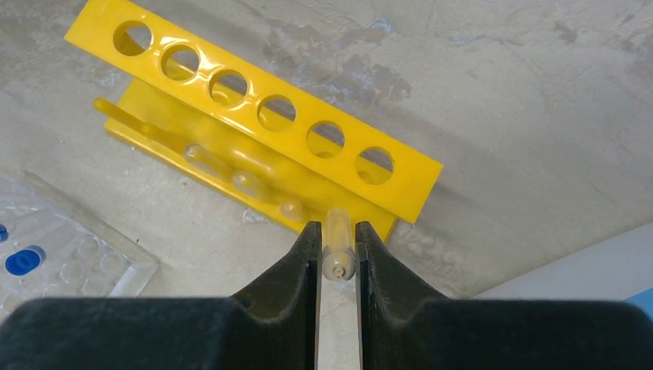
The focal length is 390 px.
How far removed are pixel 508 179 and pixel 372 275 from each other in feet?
0.85

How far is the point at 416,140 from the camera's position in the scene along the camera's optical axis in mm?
315

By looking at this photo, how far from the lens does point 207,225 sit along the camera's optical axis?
1.001 feet

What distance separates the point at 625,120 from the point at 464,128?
14.3 centimetres

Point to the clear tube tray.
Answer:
(89, 254)

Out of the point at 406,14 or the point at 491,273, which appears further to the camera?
the point at 406,14

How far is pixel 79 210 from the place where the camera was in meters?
0.30

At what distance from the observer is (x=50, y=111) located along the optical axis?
1.035ft

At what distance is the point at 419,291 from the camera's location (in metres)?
0.08

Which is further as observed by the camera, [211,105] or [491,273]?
[491,273]

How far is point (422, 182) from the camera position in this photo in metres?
0.22

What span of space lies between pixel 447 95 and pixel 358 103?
0.246 ft

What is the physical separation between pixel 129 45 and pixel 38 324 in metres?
0.24

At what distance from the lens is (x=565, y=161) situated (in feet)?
1.03

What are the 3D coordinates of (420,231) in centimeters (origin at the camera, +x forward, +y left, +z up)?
(30.5, -7.5, -3.7)

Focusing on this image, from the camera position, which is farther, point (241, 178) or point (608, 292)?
point (608, 292)

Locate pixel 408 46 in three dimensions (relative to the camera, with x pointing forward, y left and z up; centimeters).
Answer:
(32.5, -6.9, 11.7)

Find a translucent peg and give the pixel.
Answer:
[338, 252]

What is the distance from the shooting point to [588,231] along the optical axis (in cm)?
30.6
